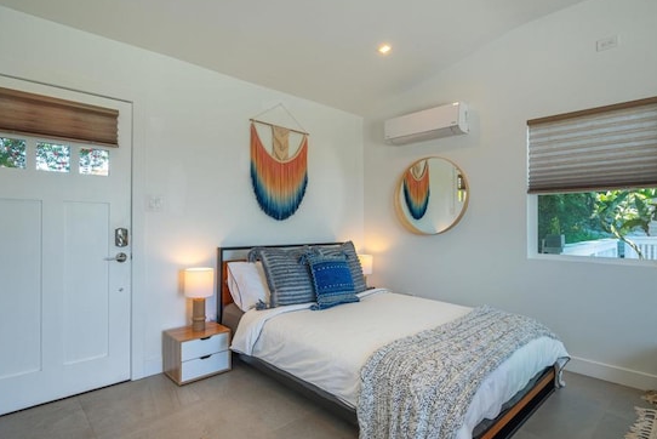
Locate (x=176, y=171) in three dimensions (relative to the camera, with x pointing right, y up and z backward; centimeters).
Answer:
(-128, 40, -294)

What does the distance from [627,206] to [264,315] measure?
2.98m

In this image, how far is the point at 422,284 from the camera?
3996 mm

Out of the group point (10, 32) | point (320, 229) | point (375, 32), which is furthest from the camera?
point (320, 229)

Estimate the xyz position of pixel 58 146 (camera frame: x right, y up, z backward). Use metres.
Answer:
(-1.87, 0.51, -2.39)

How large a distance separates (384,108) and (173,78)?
2433mm

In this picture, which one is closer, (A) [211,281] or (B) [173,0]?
(B) [173,0]

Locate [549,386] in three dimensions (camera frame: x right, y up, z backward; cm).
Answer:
(161, -122, -264)

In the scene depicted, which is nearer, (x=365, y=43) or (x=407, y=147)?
(x=365, y=43)

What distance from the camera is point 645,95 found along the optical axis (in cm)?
273

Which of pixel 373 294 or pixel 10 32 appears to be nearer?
pixel 10 32

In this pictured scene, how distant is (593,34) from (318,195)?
2.80 m

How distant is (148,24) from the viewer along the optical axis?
2.53m

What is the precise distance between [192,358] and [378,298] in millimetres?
1628

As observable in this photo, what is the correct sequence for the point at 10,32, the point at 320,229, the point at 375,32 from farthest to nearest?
the point at 320,229 → the point at 375,32 → the point at 10,32

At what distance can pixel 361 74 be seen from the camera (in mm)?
3648

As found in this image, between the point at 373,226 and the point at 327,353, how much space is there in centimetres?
260

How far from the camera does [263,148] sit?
11.7 ft

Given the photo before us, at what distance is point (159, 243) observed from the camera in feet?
9.32

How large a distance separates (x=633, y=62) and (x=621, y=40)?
0.20m

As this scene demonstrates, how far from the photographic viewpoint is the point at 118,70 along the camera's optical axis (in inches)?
104

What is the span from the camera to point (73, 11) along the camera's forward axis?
2309 mm

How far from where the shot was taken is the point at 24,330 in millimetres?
2248
